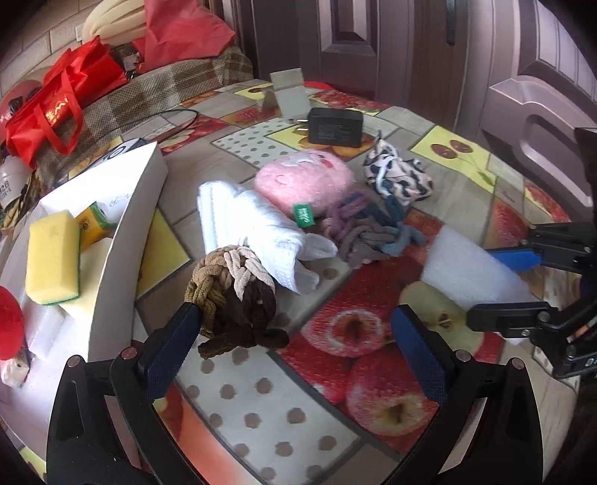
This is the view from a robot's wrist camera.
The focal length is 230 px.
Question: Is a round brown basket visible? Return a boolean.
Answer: false

Question: Please report the distance between the lens and the brown braided scrunchie at <232, 294>. (in cm) Round it. Leave out the unit.
Answer: 12

Question: Point to the black-and-white cloth, then give the depth in cm.
Answer: <397, 175>, 15 cm

